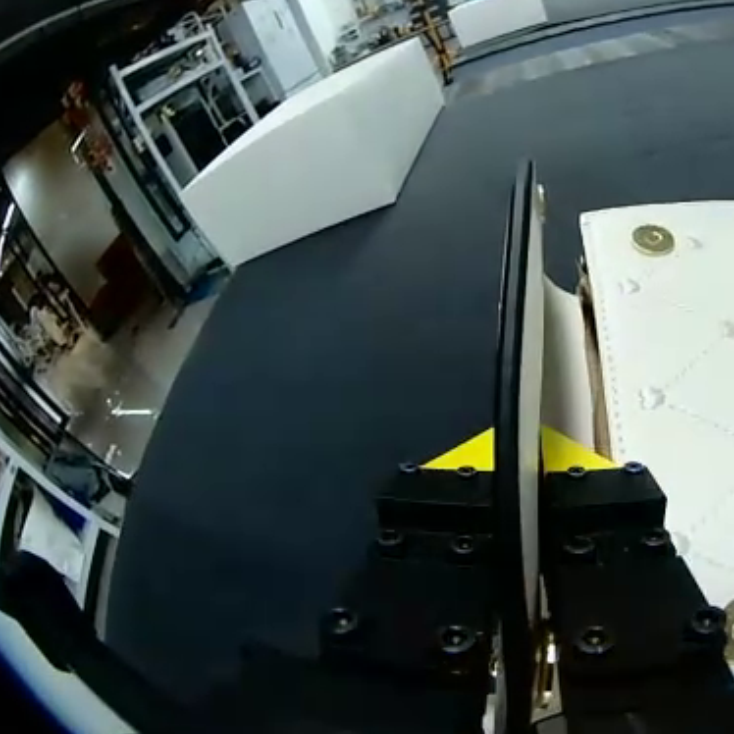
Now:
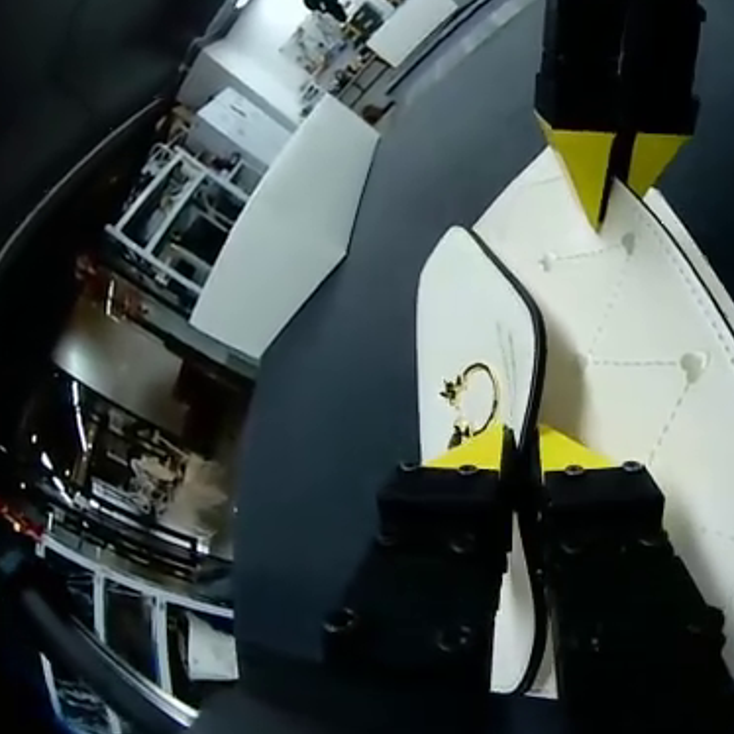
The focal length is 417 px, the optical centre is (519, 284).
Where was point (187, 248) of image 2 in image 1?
[174, 126]
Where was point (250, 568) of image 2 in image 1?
[155, 496]
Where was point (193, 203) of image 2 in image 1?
[198, 86]
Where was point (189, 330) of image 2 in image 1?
[143, 206]
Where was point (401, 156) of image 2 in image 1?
[479, 132]
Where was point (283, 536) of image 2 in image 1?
[229, 484]
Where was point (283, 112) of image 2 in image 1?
[317, 41]
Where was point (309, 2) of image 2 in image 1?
out of view
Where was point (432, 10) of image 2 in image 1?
[521, 12]
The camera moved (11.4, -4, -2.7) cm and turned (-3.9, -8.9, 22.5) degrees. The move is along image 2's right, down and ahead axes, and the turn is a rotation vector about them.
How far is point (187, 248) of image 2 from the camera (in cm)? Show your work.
In image 1: (174, 126)
Lens distortion: too large to triangulate
Depth by eye ≈ 267.9 cm
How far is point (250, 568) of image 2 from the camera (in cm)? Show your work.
In image 1: (155, 496)
Lens distortion: too large to triangulate
Depth by eye ≈ 31.5 cm
